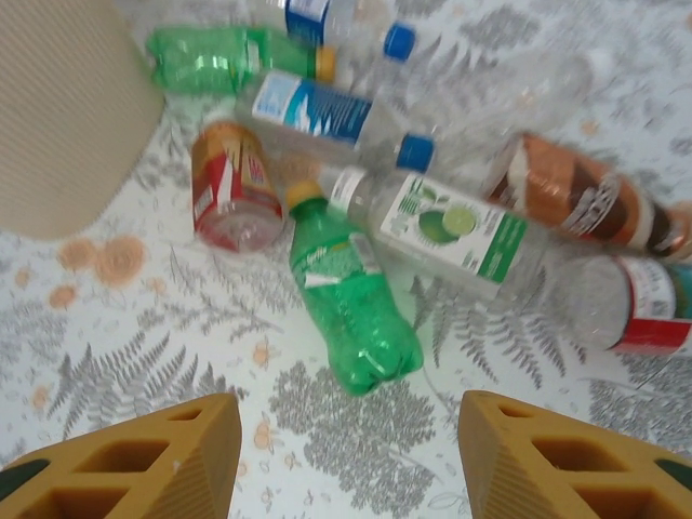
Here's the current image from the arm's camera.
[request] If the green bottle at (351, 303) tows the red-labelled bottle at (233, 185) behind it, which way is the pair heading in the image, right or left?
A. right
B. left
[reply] A
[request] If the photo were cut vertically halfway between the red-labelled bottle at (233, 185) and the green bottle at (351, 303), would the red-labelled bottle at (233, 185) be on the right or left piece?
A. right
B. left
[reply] B
